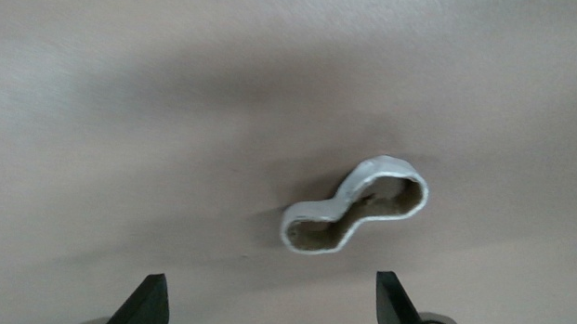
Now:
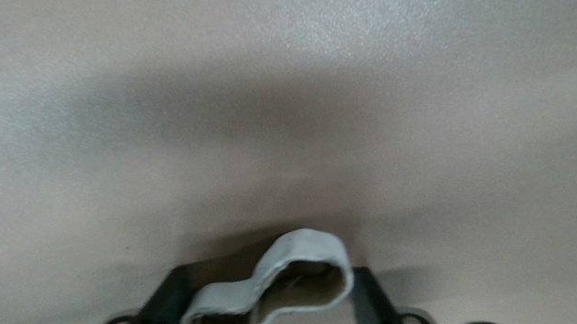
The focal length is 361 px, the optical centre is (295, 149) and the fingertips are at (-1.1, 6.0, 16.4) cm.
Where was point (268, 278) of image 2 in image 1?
[357, 192]
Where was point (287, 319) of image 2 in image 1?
[369, 228]
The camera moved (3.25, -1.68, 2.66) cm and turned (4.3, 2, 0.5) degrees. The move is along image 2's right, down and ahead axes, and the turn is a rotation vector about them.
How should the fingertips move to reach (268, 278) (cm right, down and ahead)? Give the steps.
Same point in image 1: (357, 192)
Lens distortion: small
With the camera's turn undone = (357, 192) rotated by (-4.3, -2, -0.5) degrees = (345, 219)
Parallax in x = 345 - 268 = 77 px
Pixels from centre = 345 - 295 = 50 px
Depth = (focal length * move right - pixels from centre * move ahead) / parallax = (361 * 3.25 - 50 * 2.66) / 77 = (1173.25 - 133) / 77 = 1040.25 / 77 = 13.5 cm
Right of the camera = (x - centre x) * depth / focal length = (268 - 295) * 13.5 / 361 = -1.0 cm
Down from the camera = (y - centre y) * depth / focal length = (278 - 149) * 13.5 / 361 = 4.8 cm
Offset = (right, down, depth) - fingertips = (-1.0, 4.8, 13.5) - (-1.1, 6.0, 16.4) = (0.1, -1.2, -2.9) cm
Is that point where the fingertips would close? maybe
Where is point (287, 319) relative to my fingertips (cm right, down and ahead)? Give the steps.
Same point in image 1: (369, 228)
Lens distortion: small
With the camera's turn undone = (369, 228) rotated by (-4.3, -2, -0.5) degrees = (358, 256)
Parallax in x = 358 - 287 = 71 px
Pixels from centre = 358 - 295 = 63 px
Depth = (focal length * move right - pixels from centre * move ahead) / parallax = (361 * 3.25 - 63 * 2.66) / 71 = (1173.25 - 167.58) / 71 = 1005.67 / 71 = 14.2 cm
Right of the camera = (x - centre x) * depth / focal length = (287 - 295) * 14.2 / 361 = -0.3 cm
Down from the camera = (y - centre y) * depth / focal length = (319 - 149) * 14.2 / 361 = 6.7 cm
Offset = (right, down, depth) - fingertips = (-0.3, 6.7, 14.2) - (-1.1, 6.0, 16.4) = (0.8, 0.7, -2.2) cm
Is that point where the fingertips would close? yes
